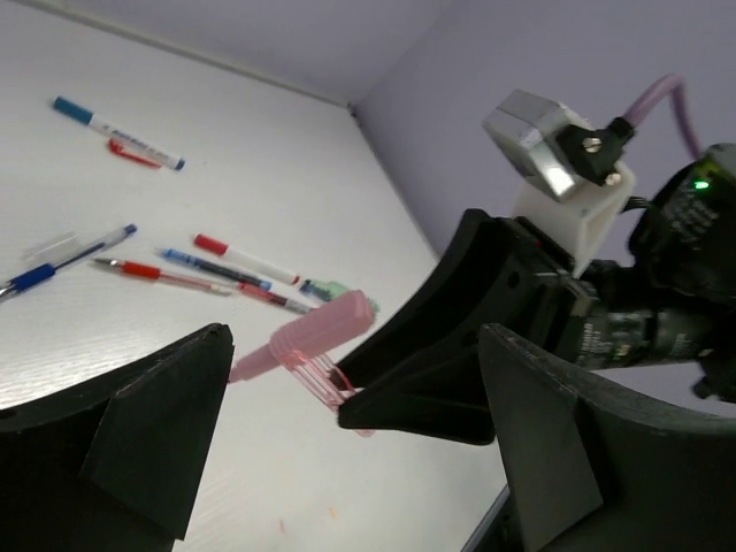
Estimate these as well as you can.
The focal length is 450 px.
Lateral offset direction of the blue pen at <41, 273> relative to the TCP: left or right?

The blue pen at <41, 273> lies to the gripper's left.

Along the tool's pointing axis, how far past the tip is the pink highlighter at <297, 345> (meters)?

The forward offset of the pink highlighter at <297, 345> from the gripper's fingertips along the gripper's pointing direction is 0.022 meters.

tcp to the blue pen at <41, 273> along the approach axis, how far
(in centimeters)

To be level with the blue pen at <41, 273>, the gripper must still advance 12.7 centimeters.

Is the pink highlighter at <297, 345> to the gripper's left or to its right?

In this image, the pink highlighter at <297, 345> sits on the gripper's left.

